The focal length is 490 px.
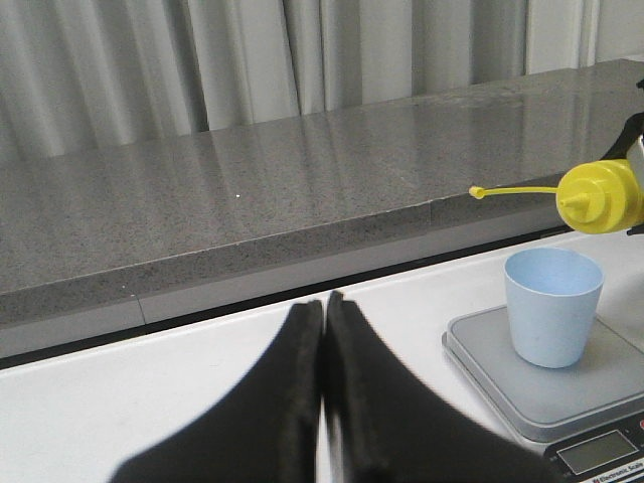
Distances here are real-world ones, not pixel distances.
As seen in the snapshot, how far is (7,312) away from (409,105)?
0.87 metres

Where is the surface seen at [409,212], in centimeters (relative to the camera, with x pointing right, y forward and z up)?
(10.8, 62.1, 0.8)

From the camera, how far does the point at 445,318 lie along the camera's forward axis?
562 millimetres

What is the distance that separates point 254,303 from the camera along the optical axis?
2.054 ft

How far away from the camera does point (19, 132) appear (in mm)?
1059

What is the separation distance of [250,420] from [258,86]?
3.669 ft

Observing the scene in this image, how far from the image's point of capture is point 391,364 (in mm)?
87

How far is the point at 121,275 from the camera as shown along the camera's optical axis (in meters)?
0.56

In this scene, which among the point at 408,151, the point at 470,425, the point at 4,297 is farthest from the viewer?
the point at 408,151

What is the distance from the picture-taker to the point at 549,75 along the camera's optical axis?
1.23 metres

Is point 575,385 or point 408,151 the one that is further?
point 408,151

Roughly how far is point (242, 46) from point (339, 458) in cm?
110.6

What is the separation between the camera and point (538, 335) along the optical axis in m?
0.41

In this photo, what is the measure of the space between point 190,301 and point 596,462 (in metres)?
0.44

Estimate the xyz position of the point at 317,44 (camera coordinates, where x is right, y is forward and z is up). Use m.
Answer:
(-0.012, 1.123, 0.395)

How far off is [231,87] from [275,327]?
71.5 centimetres

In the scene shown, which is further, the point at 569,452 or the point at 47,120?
the point at 47,120

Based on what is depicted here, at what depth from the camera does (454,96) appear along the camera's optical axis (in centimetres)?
115.5

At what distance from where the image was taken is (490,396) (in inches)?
16.71

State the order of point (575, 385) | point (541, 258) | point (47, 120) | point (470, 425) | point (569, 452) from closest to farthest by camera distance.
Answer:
point (470, 425), point (569, 452), point (575, 385), point (541, 258), point (47, 120)

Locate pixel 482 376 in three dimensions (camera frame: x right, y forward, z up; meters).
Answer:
(0.140, 0.435, -0.138)

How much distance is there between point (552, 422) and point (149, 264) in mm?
429

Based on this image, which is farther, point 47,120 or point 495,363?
point 47,120
